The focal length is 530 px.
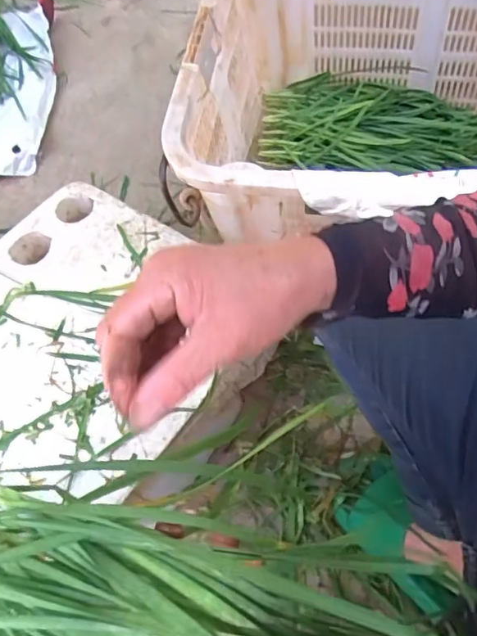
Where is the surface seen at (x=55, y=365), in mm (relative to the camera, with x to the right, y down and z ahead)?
(-204, 49, 649)

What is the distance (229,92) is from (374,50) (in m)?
0.294

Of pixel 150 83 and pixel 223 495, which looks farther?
pixel 150 83

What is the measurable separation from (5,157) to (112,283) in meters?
0.527

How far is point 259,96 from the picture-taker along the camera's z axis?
0.928 m

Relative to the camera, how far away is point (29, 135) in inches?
41.47

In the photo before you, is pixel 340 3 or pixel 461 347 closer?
pixel 461 347

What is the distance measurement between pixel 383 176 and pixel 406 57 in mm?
477

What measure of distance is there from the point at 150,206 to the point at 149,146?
14.8 centimetres

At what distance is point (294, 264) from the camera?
0.279 metres

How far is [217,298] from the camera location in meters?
0.265

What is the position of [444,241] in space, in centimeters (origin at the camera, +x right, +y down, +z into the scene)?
(12.7, -4.7, 31.0)

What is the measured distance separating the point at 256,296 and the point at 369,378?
28.6 centimetres

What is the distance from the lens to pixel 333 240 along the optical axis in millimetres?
299

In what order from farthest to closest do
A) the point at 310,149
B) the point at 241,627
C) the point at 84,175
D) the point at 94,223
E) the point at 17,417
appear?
the point at 84,175 → the point at 310,149 → the point at 94,223 → the point at 17,417 → the point at 241,627

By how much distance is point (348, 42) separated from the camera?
872mm

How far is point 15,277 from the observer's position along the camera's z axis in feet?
2.311

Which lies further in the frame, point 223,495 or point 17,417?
point 223,495

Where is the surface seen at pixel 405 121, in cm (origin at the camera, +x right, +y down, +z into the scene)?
(30.3, -35.8, 90.4)

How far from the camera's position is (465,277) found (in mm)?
322

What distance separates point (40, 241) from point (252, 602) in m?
0.565

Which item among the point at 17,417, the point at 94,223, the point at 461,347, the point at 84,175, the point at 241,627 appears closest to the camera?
the point at 241,627

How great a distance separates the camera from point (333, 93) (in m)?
0.939
